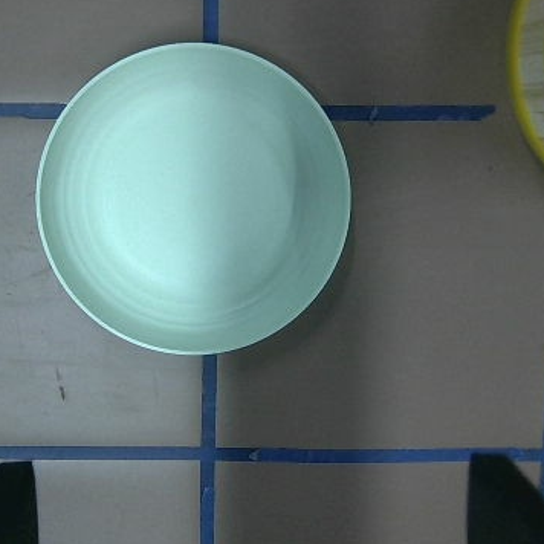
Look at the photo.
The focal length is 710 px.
Forward gap along the gripper's pointing direction between gripper tips and the pale green round plate at [193, 197]? ~31.8 cm
how far up or down should you move the gripper, in its own frame, to line up on the pale green round plate at [193, 197]? 3.9 cm up
Lateral shift needed to align the end effector with the pale green round plate at [193, 197]? 1.4 cm to the left
